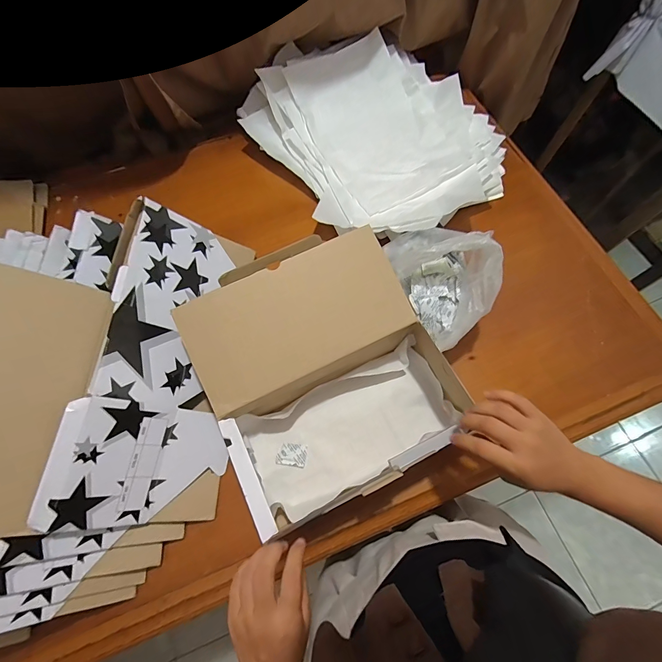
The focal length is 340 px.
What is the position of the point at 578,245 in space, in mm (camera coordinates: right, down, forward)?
(429, -147, 594)

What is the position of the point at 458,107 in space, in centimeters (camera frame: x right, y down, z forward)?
(24.0, -41.9, 64.3)

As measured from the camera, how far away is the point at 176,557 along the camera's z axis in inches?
17.26

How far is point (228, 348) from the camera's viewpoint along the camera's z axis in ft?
1.38

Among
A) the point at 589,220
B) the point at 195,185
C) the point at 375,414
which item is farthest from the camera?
the point at 589,220

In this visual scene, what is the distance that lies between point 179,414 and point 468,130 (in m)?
0.68

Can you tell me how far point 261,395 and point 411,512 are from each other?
258 millimetres

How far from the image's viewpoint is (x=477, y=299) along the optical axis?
45.5cm

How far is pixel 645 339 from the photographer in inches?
20.98

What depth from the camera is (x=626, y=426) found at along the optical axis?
1154mm

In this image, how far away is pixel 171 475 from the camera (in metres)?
0.45

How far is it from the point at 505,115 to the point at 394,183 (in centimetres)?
38.9

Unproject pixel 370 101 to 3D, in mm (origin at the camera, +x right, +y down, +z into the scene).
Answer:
(76, -447, 670)

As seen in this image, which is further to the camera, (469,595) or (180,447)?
(180,447)

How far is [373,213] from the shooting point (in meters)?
0.58

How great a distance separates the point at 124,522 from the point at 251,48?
0.76m

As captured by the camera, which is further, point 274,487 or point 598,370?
point 598,370

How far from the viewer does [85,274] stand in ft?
1.46

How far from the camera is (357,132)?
0.66 m

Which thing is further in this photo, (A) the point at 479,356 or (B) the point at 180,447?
(A) the point at 479,356

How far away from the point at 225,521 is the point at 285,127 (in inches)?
26.34

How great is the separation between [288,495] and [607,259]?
63.6cm

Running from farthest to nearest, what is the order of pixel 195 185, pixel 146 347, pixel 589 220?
1. pixel 589 220
2. pixel 195 185
3. pixel 146 347
